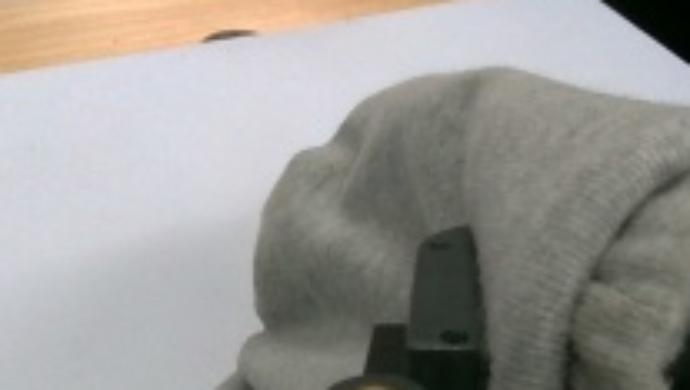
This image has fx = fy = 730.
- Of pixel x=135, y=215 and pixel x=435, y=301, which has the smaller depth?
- Pixel x=435, y=301.
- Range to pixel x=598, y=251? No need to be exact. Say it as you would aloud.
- Seven centimetres.
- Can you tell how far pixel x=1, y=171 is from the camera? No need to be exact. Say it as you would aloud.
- Twenty-nine centimetres.
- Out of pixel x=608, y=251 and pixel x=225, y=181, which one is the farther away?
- Pixel x=225, y=181.
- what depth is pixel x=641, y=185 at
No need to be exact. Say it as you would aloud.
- Eight centimetres.
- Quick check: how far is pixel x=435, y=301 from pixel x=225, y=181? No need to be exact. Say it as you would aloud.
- Twenty-two centimetres.
